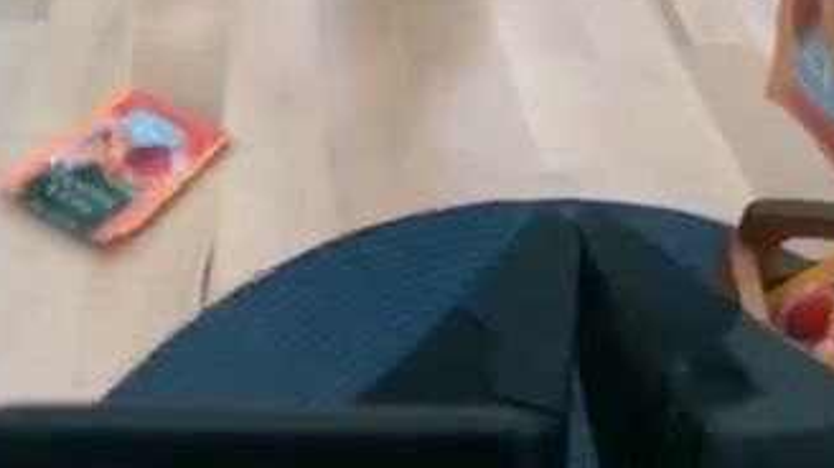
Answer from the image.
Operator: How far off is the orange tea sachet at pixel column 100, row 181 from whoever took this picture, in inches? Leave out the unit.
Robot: 13.6
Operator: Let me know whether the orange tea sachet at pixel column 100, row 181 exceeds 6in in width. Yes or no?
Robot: no
